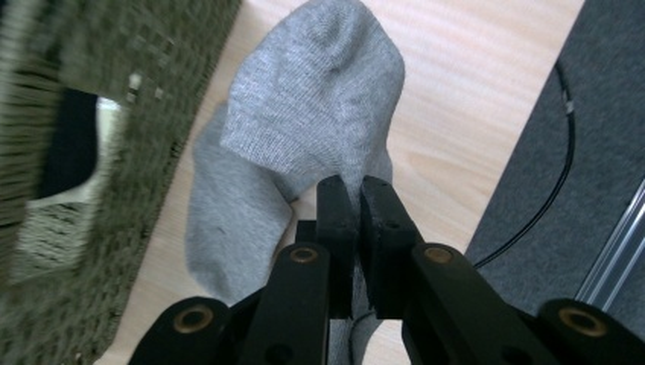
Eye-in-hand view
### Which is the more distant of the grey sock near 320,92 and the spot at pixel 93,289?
the spot at pixel 93,289

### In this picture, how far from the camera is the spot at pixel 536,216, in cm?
86.6 centimetres

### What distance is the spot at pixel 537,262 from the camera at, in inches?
35.2 inches

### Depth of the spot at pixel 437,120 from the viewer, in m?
0.205 metres

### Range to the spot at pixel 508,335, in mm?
50 millimetres

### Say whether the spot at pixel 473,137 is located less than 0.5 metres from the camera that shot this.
yep

